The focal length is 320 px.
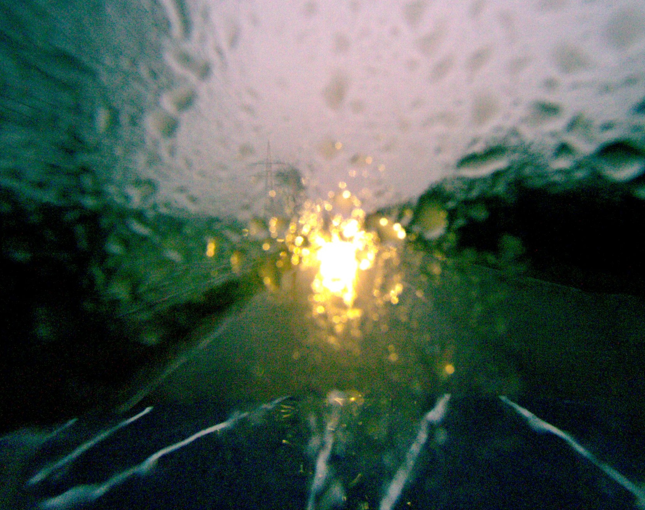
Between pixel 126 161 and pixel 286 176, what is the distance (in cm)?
2593

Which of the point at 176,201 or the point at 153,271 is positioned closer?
the point at 176,201

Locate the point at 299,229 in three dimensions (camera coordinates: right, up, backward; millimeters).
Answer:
(-2289, 2665, -33797)

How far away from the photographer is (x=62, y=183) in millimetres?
6209

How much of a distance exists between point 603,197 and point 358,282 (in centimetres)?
990

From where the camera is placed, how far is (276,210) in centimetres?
3507

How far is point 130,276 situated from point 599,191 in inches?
1184

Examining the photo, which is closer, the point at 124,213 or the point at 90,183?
the point at 90,183

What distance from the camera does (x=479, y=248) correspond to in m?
23.0

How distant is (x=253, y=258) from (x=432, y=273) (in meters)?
29.7

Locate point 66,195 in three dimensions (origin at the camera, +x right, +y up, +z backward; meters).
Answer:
(-4.75, 1.12, -6.20)

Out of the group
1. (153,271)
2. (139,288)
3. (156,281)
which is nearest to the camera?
(139,288)

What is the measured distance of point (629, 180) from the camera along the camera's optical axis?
33.5 feet

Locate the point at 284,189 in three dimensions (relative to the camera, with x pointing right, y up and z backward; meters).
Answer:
(-3.74, 6.67, -32.29)

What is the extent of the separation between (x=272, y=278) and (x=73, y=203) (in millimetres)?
7161

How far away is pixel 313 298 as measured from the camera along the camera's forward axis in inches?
326

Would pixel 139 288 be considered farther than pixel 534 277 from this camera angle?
Yes

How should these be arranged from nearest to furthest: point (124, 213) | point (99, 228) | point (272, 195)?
point (99, 228) < point (124, 213) < point (272, 195)

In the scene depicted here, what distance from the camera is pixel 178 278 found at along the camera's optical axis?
25.3 meters

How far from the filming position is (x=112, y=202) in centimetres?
716

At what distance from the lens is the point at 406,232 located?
1964 inches

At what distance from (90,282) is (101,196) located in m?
1.83

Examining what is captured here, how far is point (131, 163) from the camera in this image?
7820 mm
